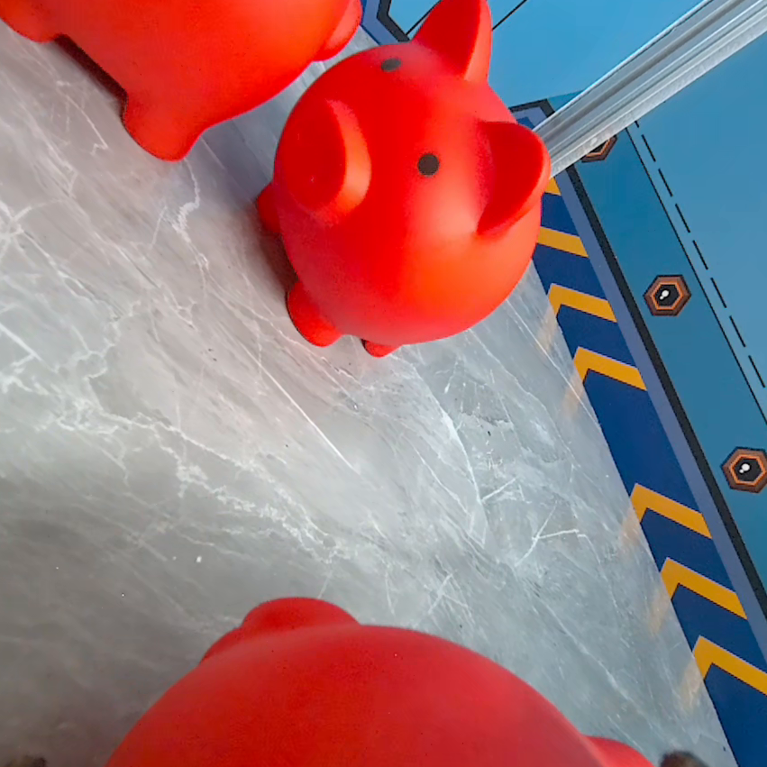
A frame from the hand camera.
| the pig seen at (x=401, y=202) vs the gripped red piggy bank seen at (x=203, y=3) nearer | the gripped red piggy bank |
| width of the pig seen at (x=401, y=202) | 3.6 in |
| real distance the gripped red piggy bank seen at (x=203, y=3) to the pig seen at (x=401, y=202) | 3.0 in |
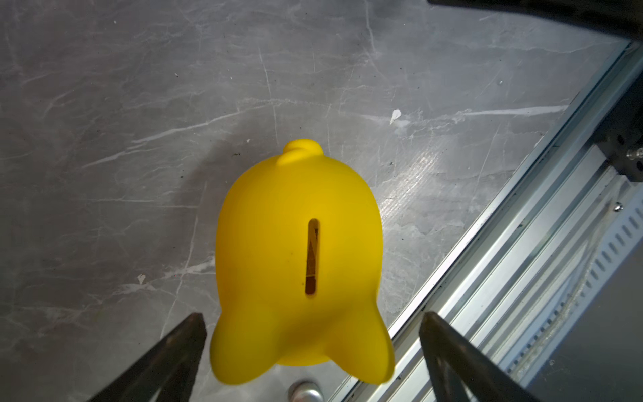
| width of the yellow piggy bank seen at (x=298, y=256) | 3.2 in |
